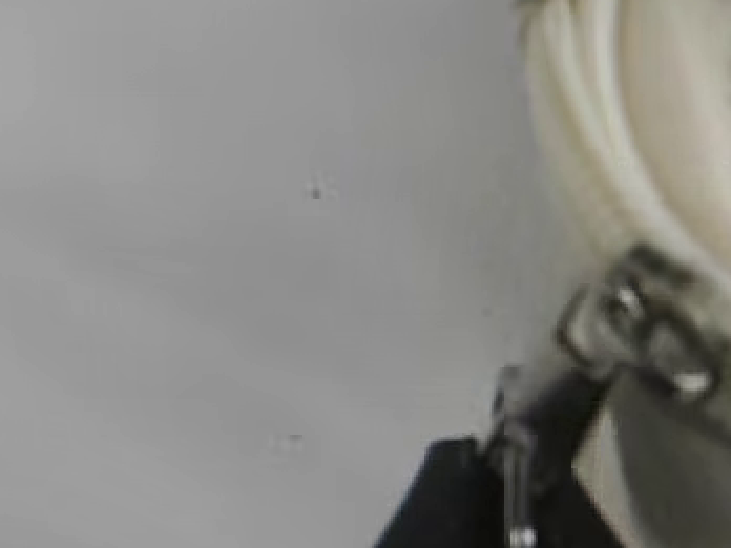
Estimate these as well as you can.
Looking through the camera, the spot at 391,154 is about 20 cm away.
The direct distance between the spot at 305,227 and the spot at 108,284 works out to 4 cm.
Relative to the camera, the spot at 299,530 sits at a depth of 18 cm.
